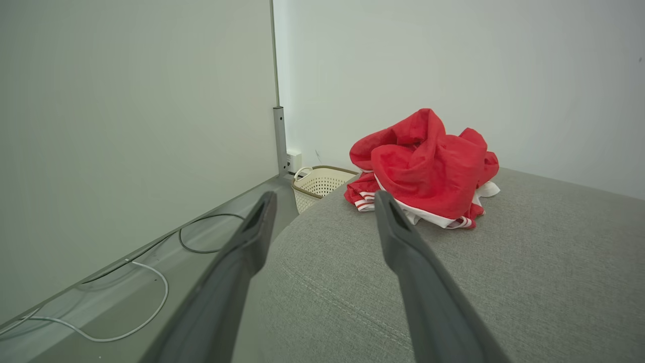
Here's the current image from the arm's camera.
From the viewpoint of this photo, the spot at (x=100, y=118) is 20.9 inches away.
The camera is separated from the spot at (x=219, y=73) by 29.3 inches.
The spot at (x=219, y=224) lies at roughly 34.4 inches from the camera.
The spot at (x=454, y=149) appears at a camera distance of 11.1 inches.
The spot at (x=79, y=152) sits 20.4 inches from the camera.
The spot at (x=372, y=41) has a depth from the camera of 29.4 inches.
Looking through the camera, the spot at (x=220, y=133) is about 31.4 inches away.
